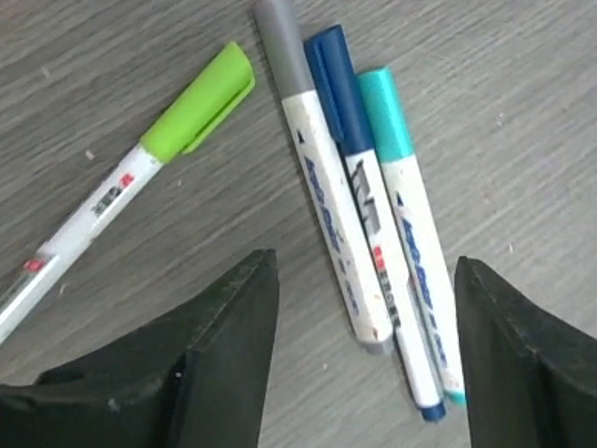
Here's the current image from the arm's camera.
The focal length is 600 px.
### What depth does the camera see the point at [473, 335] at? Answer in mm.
117 millimeters

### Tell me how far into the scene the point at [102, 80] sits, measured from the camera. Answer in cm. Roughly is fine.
19 centimeters

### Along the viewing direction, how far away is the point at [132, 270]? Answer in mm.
200 millimeters

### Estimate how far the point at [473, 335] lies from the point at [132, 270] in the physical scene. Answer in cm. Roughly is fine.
12 centimeters

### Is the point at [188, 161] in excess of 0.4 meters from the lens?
no

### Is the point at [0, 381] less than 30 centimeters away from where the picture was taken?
yes

